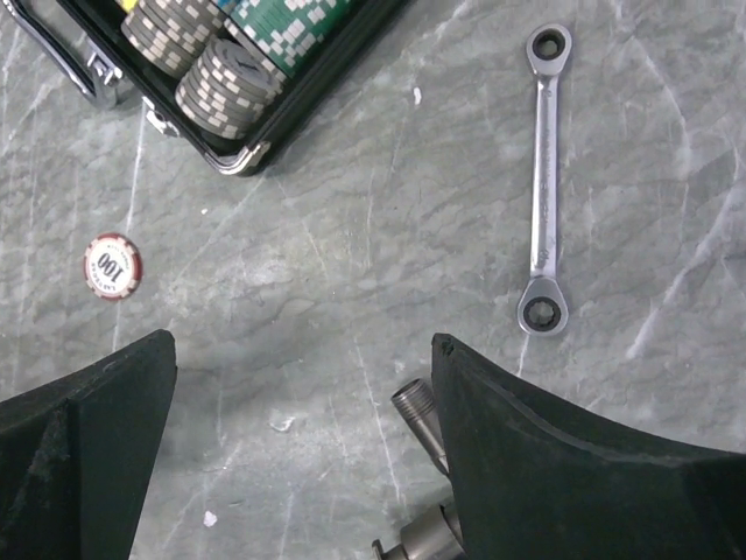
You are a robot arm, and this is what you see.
[request] How big is the sideways gap from the hand to the silver wrench at <542, 309>, and which way? (in centimetres)
[reply] right 10.9
[request] tcp to the silver wrench at <542, 309> along the approach axis, how far
(in centimetres) Leave out the unit.
[reply] 5.9
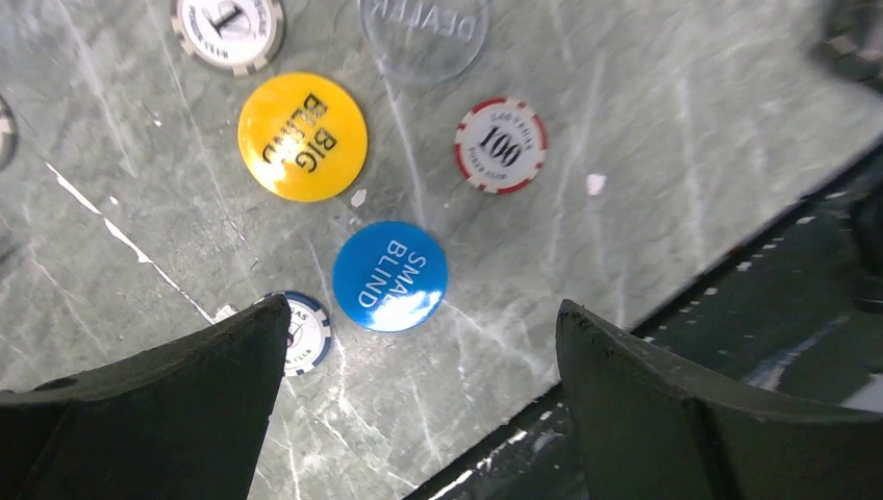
[request] How big is the sideways gap from the hand to the yellow disc at <302, 120>, and which way? (in centimetres)
[reply] left 4.9
[request] tcp to the yellow disc at <302, 120> along the approach axis, how far
(in centimetres) Leave out the unit.
[reply] 7.0
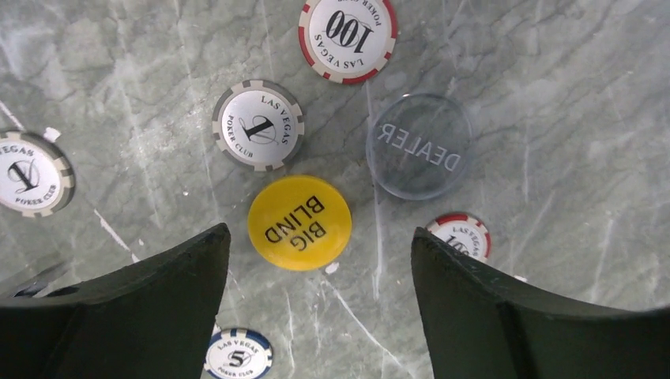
[request] How big is the sideways gap from the hand to the yellow disc at <299, 224>, and which way? (in centimetres)
[reply] left 1.1
[request] tcp to the yellow disc at <299, 224> along the approach axis, how far
(in centimetres) Leave out the unit.
[reply] 1.1
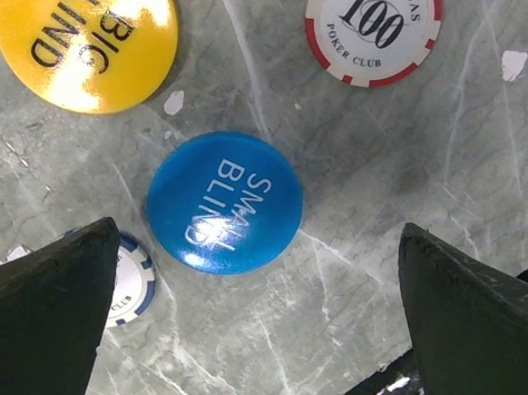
[request] How big is the sideways gap from the hand to the yellow disc at <82, 13>, and which way? (in centimetres)
[reply] left 4.7
[request] tcp to the yellow disc at <82, 13> along the approach axis, how far
(in centimetres) Leave out the unit.
[reply] 3.5
